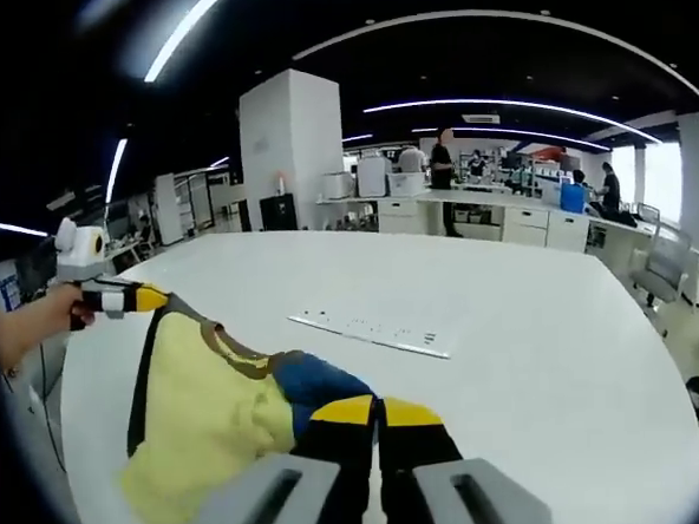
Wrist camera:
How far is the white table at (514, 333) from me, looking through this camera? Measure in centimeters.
31.5
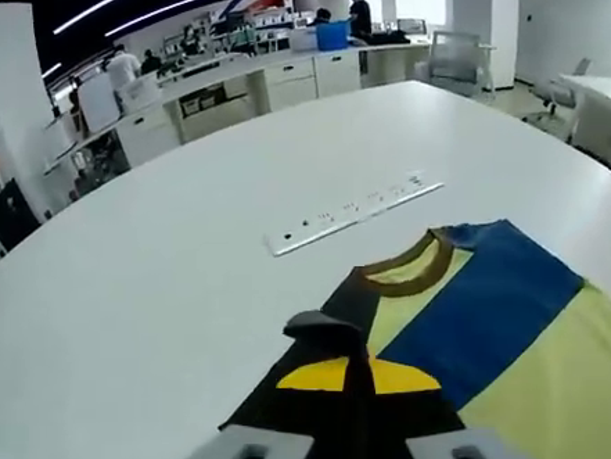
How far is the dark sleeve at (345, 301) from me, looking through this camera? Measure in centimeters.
31.0
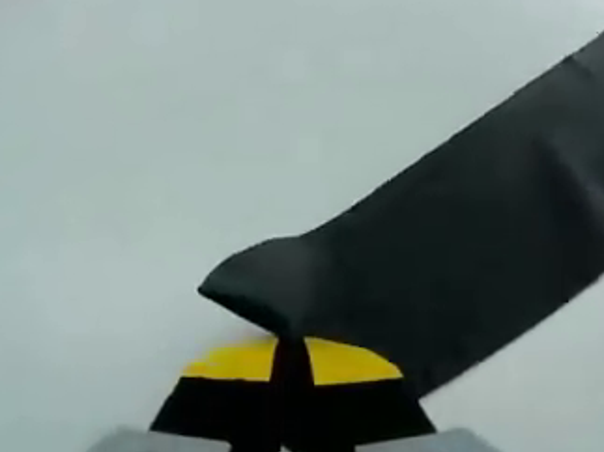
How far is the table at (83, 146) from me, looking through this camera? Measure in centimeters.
26.5
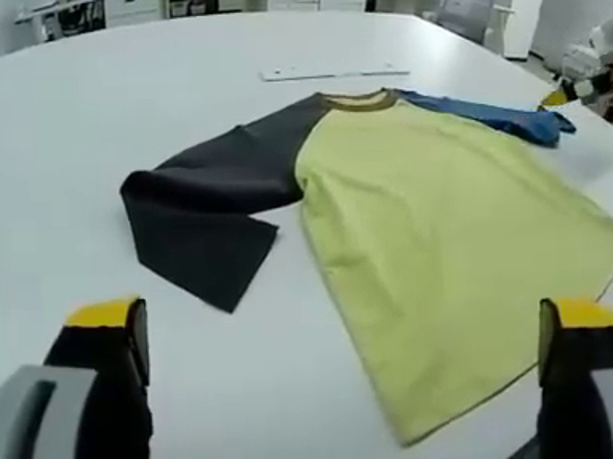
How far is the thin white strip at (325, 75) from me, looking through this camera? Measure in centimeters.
54.0
